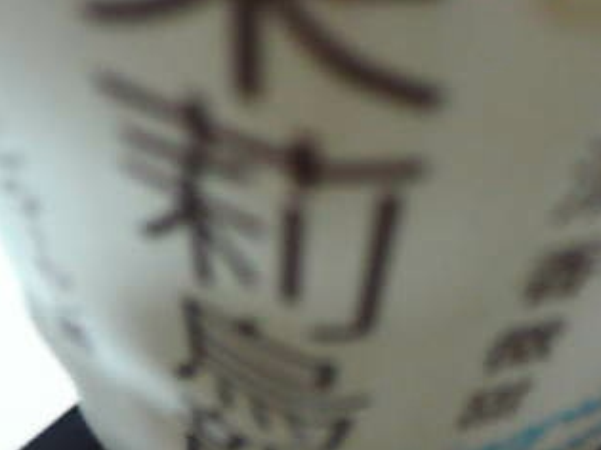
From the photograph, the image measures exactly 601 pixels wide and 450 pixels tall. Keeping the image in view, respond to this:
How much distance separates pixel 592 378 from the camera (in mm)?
78

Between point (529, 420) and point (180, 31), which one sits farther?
point (529, 420)

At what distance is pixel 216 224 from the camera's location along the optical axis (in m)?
0.04

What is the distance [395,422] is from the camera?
47mm

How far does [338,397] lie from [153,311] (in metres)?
0.01

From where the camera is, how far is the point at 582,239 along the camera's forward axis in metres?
0.04

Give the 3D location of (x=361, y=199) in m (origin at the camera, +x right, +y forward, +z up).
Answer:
(0.003, 0.038, 0.001)

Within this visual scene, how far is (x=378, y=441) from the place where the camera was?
4.8cm

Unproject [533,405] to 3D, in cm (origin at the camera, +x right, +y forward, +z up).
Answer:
(1.4, 5.5, -1.1)

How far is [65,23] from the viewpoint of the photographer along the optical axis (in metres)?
0.04

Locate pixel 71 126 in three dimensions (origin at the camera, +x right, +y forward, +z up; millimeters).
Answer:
(-11, 40, 5)

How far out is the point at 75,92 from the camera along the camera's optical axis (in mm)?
39

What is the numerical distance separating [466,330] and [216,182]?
0.051 ft

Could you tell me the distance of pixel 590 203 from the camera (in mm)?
44

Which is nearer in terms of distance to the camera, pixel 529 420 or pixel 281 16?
pixel 281 16

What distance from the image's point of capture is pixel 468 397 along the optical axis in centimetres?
4.9
